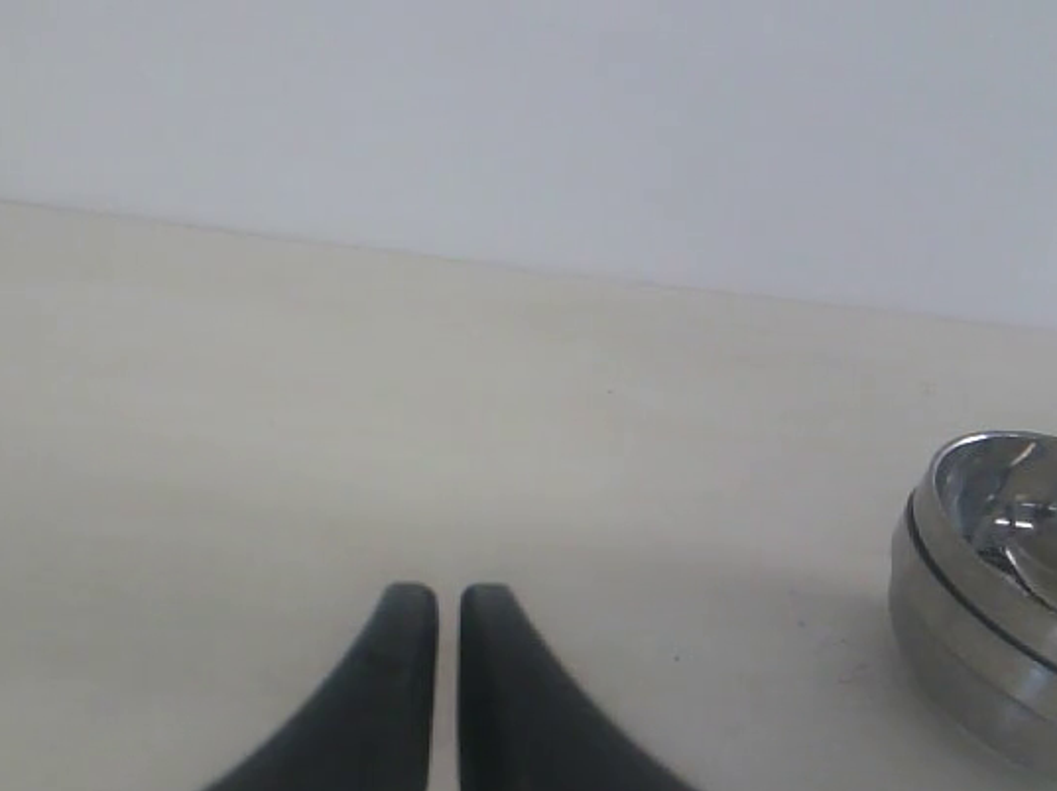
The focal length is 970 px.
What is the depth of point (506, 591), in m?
0.399
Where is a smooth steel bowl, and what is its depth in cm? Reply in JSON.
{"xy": [993, 591], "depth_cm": 31.1}
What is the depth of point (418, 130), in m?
0.639
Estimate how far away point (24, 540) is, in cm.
39.1
